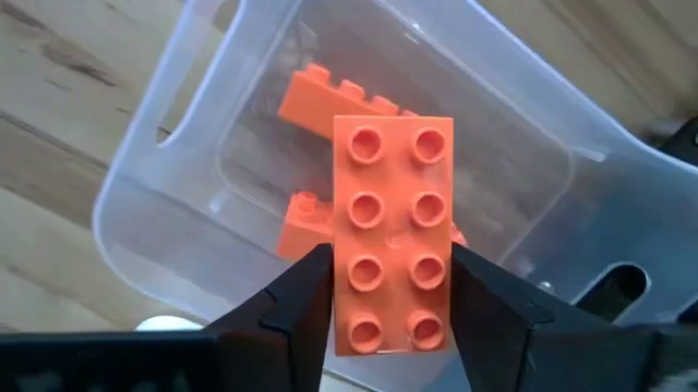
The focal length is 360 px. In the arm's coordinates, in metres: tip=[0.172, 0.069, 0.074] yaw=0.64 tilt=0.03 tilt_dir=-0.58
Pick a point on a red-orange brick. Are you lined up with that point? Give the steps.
Red-orange brick: pixel (392, 235)
Going straight down, the gripper lands at: (388, 257)
Offset right in the picture ~ -0.001 m
Offset up in the picture ~ 0.013 m
Picture right, in the arm's axes = (cos(yaw), sin(yaw)) = (cos(0.64), sin(0.64)) = (0.802, 0.597)
Picture up, in the arm's axes = (-sin(yaw), cos(yaw)) = (-0.597, 0.802)
Move = offset right * picture right + offset up * picture up = -0.001 * (0.802, 0.597) + 0.013 * (-0.597, 0.802) = (-0.009, 0.010) m
Target = tip + move = (0.172, 0.069) + (-0.009, 0.010) = (0.163, 0.079) m
Length of the move = sqrt((-0.009)**2 + 0.010**2) = 0.013 m
Lined up (within 0.02 m)? 0.013 < 0.02, so yes
